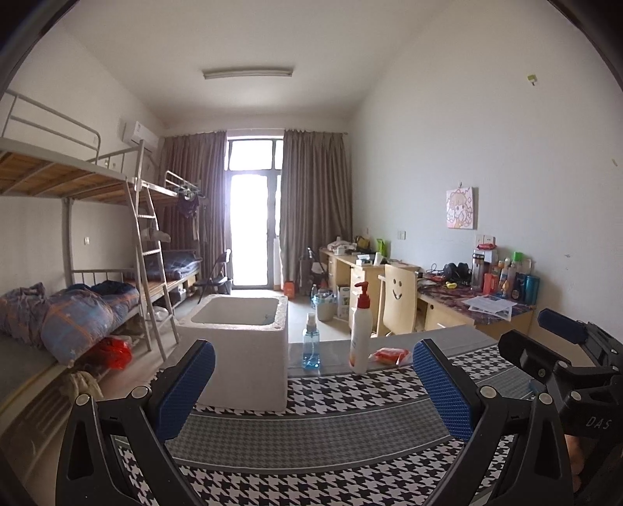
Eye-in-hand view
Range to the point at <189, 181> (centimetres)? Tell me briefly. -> In camera coordinates, the point at <189, 181> has a depth of 333.7 cm.
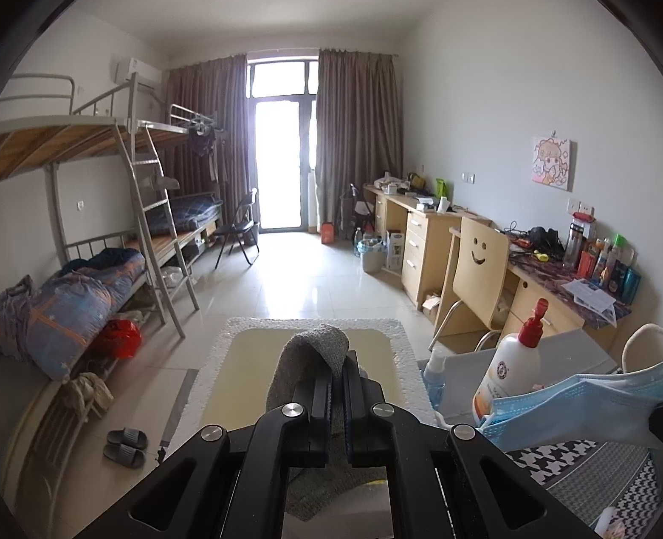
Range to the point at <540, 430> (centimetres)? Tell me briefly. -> In camera coordinates, the point at <540, 430> has a depth of 9.5 cm.
